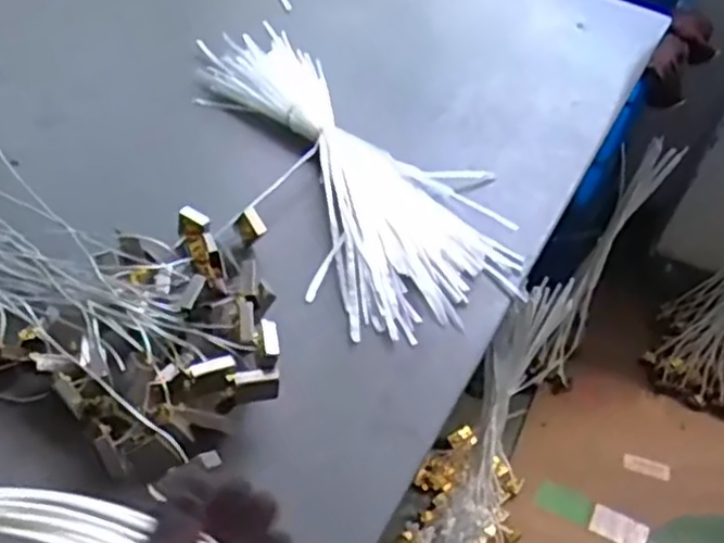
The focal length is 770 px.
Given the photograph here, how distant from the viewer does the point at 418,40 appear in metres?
1.010

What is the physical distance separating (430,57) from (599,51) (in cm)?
25.3

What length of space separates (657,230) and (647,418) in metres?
0.435

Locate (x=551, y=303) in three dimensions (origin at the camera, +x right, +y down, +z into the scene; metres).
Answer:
(0.266, 0.045, 1.082)

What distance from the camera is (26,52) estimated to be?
915 millimetres

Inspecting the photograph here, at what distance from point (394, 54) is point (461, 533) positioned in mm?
816

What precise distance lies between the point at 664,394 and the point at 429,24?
1.013m

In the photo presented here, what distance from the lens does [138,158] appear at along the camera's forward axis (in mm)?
810

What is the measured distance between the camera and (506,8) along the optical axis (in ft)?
3.728

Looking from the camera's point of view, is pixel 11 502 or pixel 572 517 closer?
pixel 11 502

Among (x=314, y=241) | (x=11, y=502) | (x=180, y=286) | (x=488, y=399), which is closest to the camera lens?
(x=11, y=502)

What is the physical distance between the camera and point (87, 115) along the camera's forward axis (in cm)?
84.5

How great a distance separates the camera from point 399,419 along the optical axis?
624mm

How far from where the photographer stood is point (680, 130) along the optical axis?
1623mm

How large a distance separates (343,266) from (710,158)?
1192 millimetres

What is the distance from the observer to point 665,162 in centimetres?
141.7

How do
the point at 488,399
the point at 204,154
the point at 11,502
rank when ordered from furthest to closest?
the point at 488,399 > the point at 204,154 > the point at 11,502

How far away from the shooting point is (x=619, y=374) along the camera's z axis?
65.06 inches

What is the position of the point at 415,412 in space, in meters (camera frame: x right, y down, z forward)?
(0.043, 0.115, 0.630)

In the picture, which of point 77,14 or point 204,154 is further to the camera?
point 77,14

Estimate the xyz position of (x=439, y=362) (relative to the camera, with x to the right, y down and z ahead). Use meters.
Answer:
(0.066, 0.077, 0.660)

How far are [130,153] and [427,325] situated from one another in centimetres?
37.3

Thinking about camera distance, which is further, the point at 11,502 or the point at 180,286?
the point at 180,286
